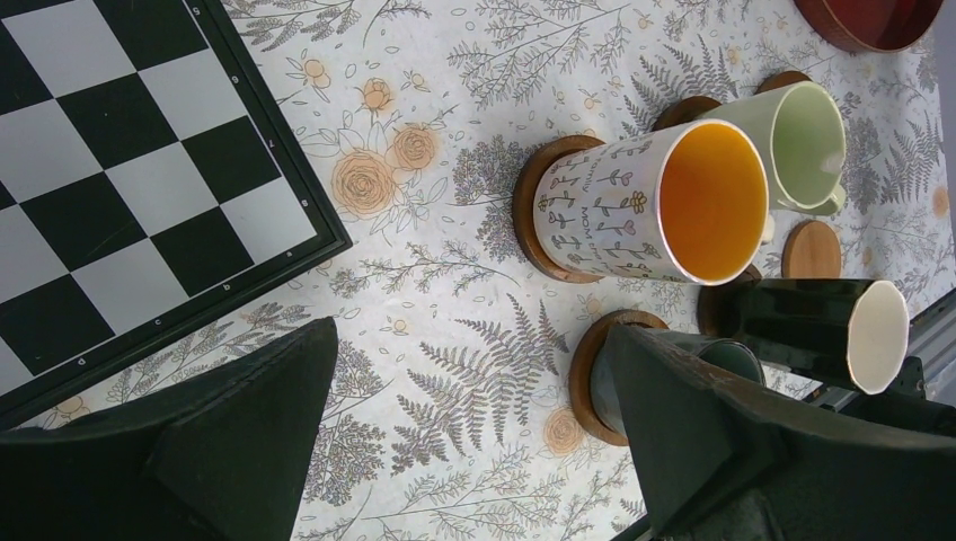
What width must the gripper clear to close on the black mug located at x=824, y=327, in meters? Round it. Number only. 0.07
Could you estimate how far the black mug located at x=824, y=327 is from the camera, in meters? Round it. Number only. 0.35
